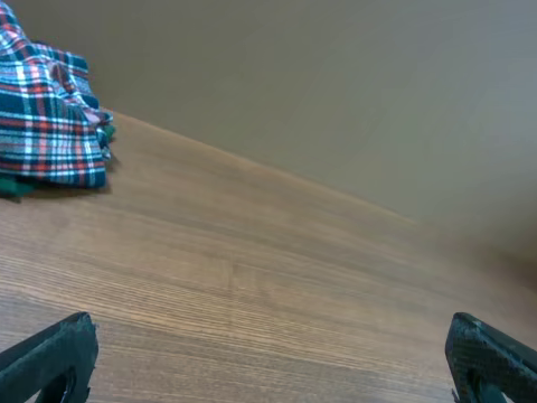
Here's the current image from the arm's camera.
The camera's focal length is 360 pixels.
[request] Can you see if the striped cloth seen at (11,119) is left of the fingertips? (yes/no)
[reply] yes
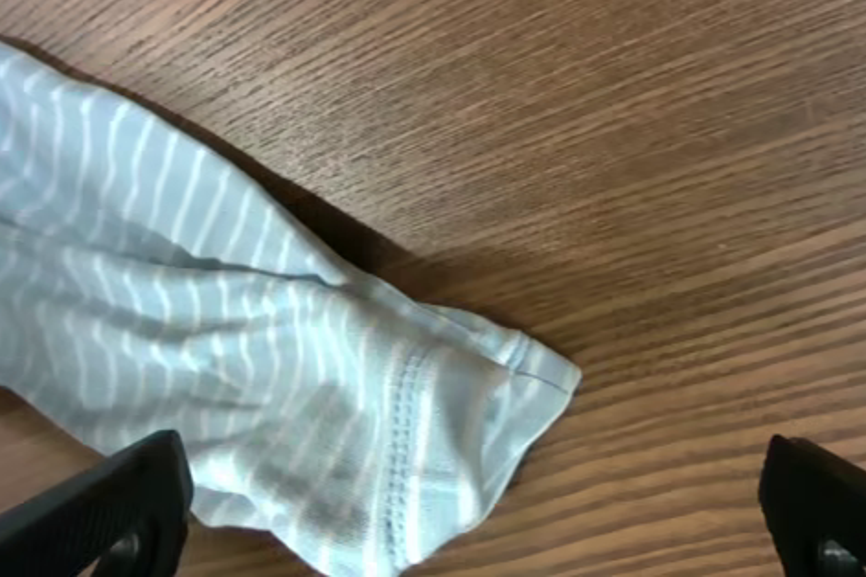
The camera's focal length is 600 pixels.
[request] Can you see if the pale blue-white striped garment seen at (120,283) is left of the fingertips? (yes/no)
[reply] yes
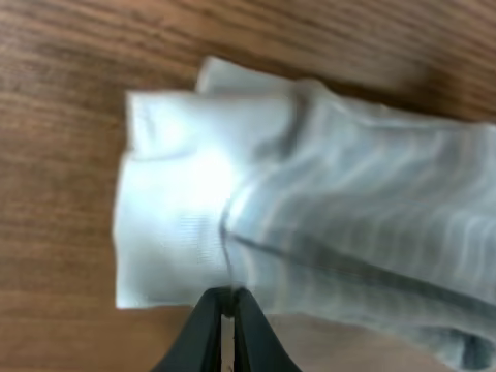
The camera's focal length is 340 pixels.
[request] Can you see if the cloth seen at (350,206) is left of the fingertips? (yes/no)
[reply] no
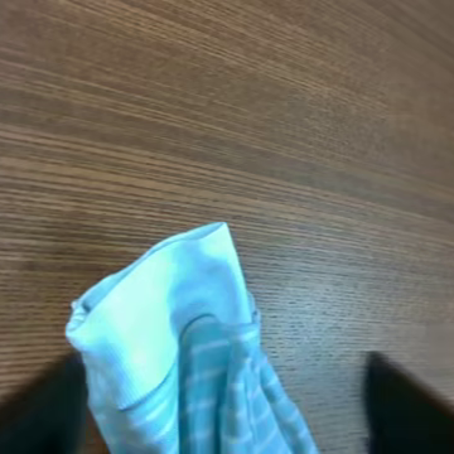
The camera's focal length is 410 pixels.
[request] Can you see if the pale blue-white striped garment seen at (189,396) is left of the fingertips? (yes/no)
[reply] yes
